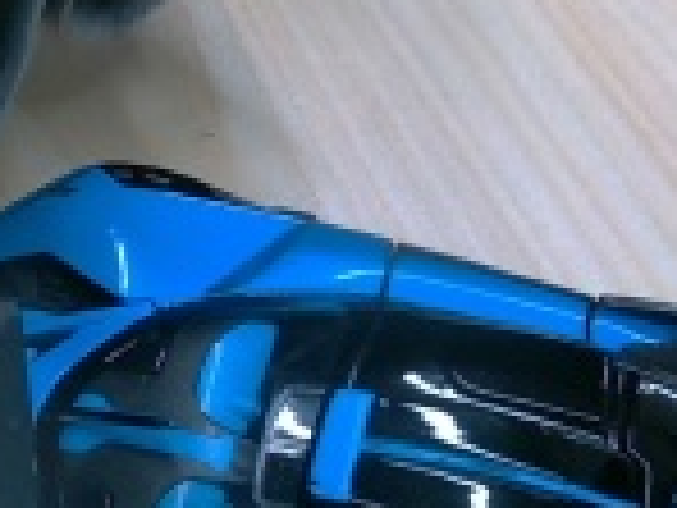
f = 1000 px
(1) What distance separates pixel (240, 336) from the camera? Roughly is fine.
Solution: 4 in
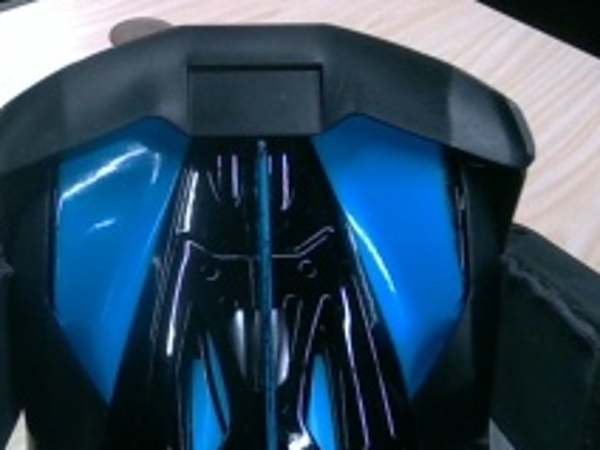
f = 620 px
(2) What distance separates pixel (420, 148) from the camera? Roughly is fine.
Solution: 3 in
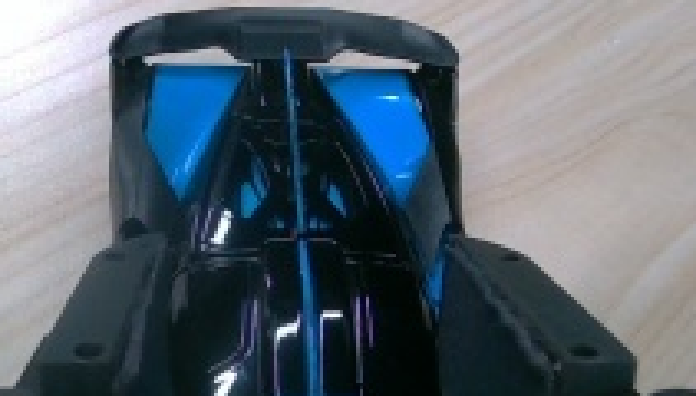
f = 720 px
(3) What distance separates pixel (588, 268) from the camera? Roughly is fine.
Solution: 6 in
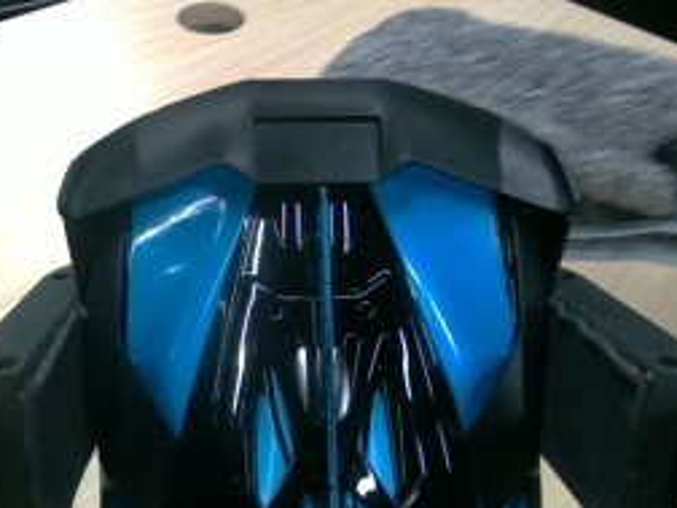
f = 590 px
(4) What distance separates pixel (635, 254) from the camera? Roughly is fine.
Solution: 8 in
